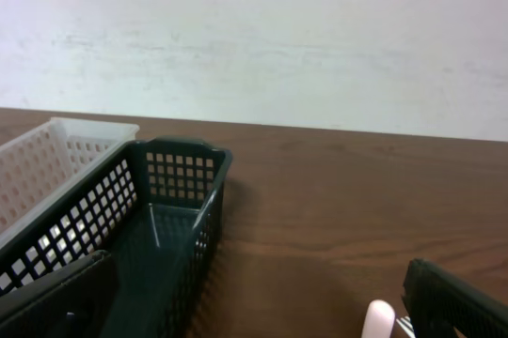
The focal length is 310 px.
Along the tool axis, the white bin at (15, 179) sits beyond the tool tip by 23.9 centimeters.
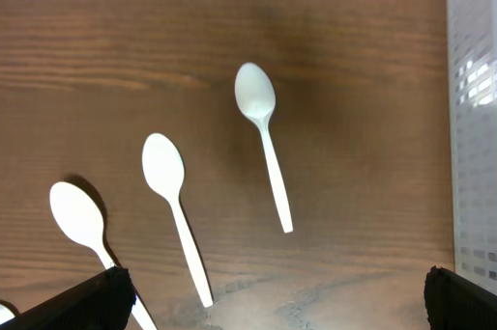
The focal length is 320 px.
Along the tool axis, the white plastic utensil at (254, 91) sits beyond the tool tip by 23.8 centimeters.
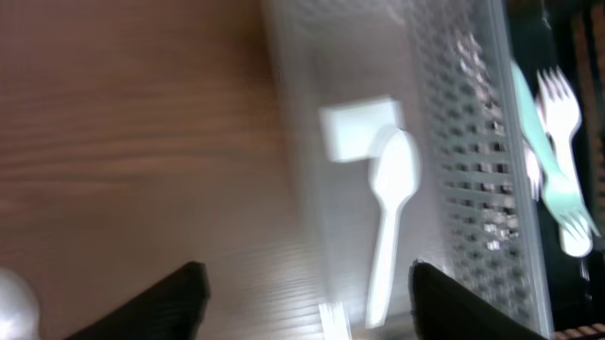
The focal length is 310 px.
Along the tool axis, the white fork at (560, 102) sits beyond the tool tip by 18.4 centimeters.
